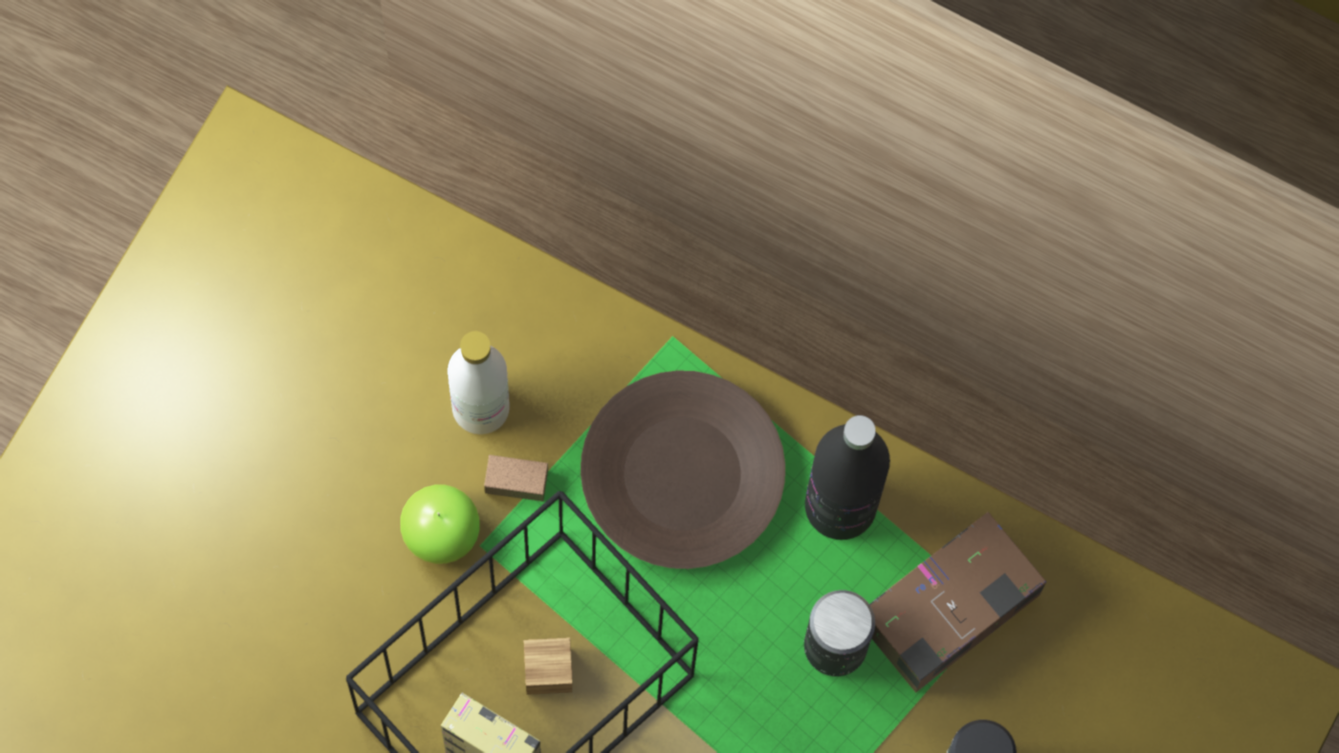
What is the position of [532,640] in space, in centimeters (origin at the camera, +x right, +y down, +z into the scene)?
(-14.0, 27.0, 415.8)

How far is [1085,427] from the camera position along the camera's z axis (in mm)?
4994

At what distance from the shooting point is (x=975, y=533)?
164.56 inches

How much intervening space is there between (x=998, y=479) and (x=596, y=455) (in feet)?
3.000

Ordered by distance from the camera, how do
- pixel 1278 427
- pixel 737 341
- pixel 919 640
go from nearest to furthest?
pixel 919 640 → pixel 1278 427 → pixel 737 341

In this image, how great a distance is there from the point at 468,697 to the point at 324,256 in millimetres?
555

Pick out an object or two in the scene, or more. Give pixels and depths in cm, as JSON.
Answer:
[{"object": "bottle", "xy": [846, 480], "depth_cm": 404.3}]

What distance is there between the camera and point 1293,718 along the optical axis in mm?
4203

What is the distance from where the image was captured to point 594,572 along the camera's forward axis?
4.222 m

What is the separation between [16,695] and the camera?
4.182m

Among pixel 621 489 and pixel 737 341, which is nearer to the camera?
pixel 621 489

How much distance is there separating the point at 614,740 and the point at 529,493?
10.67 inches

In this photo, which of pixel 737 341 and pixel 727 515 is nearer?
pixel 727 515

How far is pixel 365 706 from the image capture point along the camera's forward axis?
4.178 m

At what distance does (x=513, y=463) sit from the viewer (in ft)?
13.858

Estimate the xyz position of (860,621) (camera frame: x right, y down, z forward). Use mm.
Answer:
(192, 247, 4094)

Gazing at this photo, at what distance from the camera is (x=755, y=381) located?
428.9 centimetres

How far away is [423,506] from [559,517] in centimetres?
14.0
